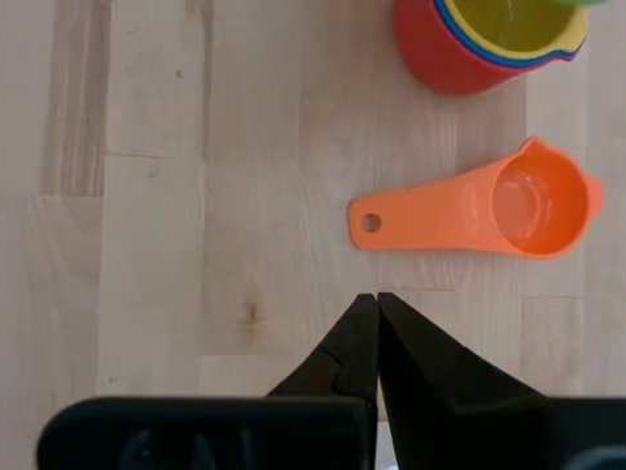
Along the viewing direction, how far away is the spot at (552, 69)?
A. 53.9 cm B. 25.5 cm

B

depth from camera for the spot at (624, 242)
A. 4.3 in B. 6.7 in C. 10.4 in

C

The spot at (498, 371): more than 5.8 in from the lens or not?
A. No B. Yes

A

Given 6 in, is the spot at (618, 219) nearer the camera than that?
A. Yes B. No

B

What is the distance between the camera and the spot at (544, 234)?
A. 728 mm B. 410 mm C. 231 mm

C

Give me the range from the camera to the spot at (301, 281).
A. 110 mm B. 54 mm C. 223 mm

C

